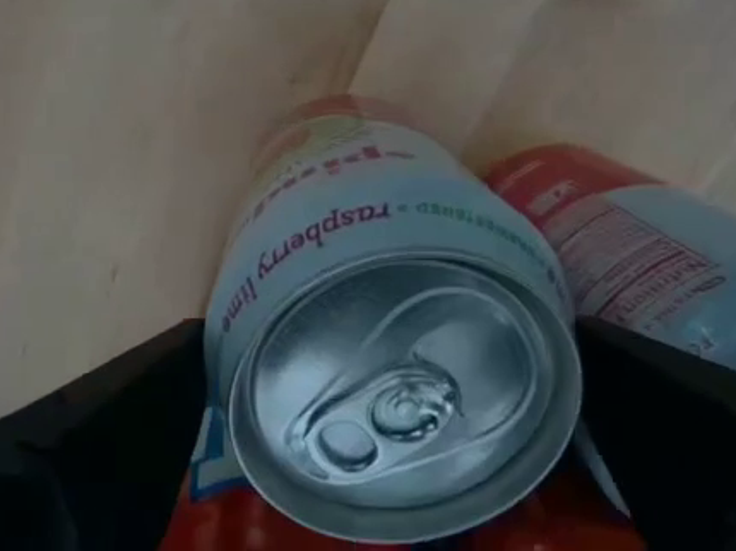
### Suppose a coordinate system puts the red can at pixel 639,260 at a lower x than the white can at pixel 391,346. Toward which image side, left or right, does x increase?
Left.

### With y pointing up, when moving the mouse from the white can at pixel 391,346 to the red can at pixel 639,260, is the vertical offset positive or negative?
Positive.

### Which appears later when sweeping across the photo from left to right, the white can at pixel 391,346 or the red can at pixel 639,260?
The red can.

